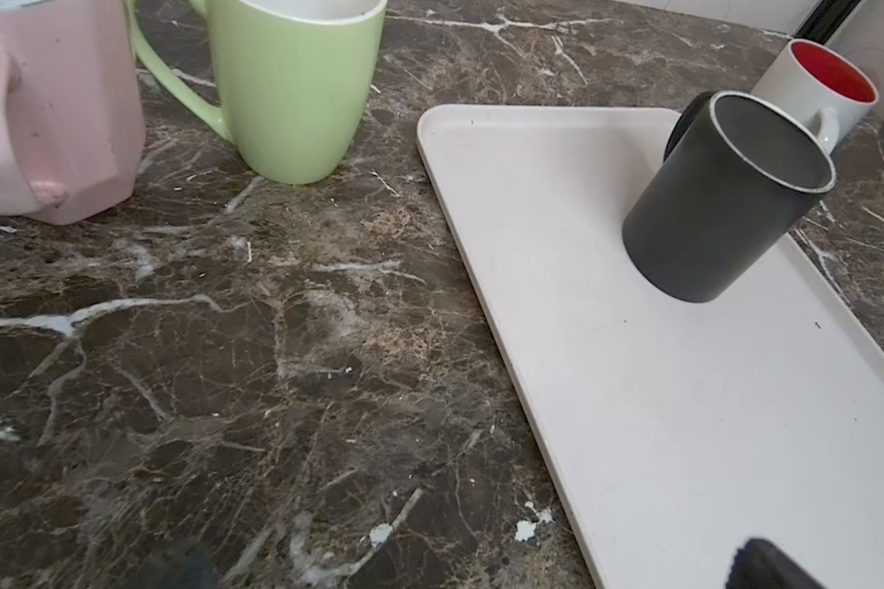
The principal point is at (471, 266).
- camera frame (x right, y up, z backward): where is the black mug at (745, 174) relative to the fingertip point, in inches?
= (5.7, 3.9, -7.1)
